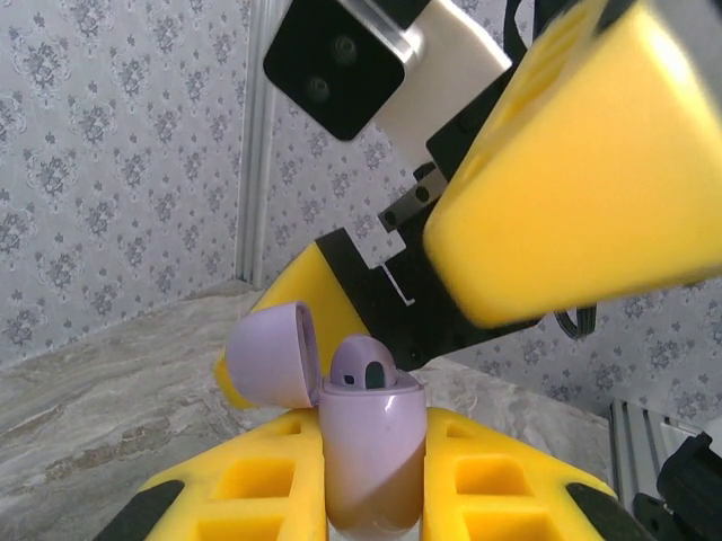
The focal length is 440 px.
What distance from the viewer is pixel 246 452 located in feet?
0.224

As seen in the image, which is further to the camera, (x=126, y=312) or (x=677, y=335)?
(x=126, y=312)

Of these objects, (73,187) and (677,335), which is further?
(677,335)

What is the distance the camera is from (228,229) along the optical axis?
34.89 inches

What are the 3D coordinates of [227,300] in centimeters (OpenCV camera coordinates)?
(-23.9, 5.4, 80.6)

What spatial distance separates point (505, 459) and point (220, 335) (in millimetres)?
673

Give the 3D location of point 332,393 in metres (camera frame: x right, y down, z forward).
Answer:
(-0.004, 0.020, 0.073)

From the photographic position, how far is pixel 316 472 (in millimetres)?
64

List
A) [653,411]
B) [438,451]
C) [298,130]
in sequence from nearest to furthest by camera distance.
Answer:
[438,451]
[653,411]
[298,130]

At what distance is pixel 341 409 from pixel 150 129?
0.704 meters

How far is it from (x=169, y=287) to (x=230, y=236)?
0.170 m

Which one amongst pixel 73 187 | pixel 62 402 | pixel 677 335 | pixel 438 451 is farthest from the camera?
pixel 677 335

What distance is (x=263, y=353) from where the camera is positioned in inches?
3.04

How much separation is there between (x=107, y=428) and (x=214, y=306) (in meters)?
0.320

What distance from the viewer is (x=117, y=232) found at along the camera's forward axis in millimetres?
658

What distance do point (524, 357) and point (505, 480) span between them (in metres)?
0.712

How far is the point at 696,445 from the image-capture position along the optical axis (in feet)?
1.162

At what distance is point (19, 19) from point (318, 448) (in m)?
0.623

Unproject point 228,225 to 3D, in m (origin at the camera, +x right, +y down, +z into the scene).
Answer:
(-0.260, -0.089, 0.883)

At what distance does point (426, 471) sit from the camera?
0.065 metres

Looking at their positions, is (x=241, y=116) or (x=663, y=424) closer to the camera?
(x=663, y=424)

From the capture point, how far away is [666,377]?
639 mm

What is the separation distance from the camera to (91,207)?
60.9 centimetres
